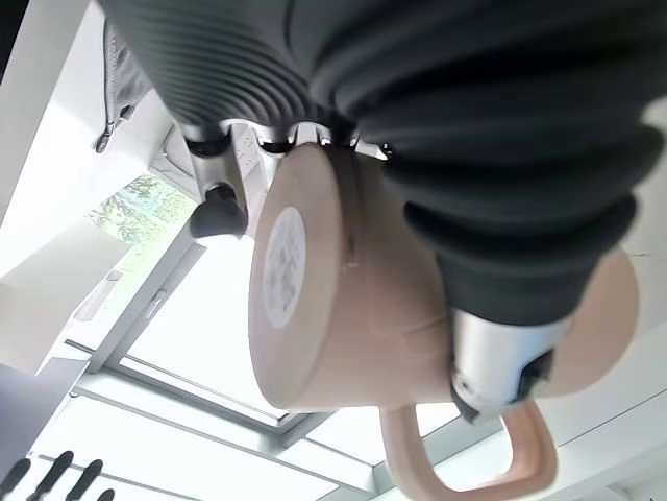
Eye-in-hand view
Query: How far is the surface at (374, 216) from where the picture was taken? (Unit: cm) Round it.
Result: 8 cm.
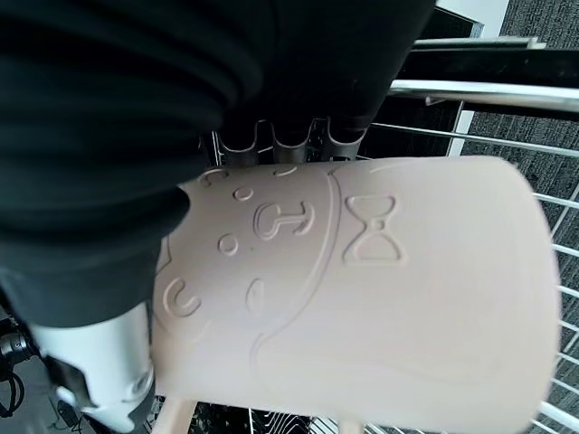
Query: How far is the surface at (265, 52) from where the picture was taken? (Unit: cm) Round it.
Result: 6 cm.
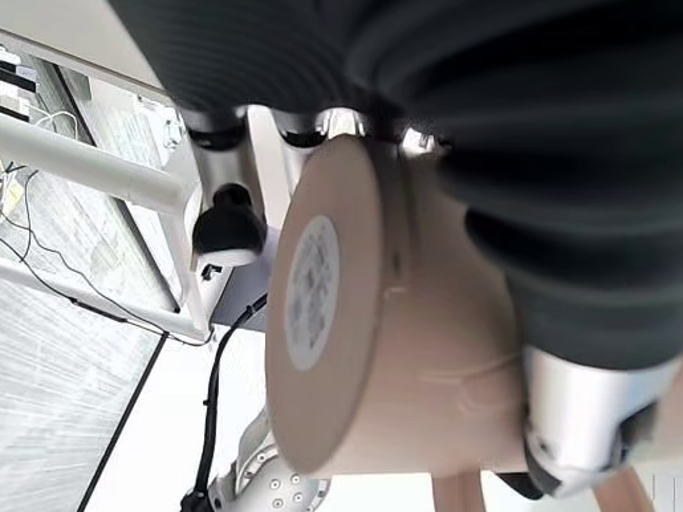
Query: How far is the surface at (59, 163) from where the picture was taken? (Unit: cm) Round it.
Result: 61 cm.
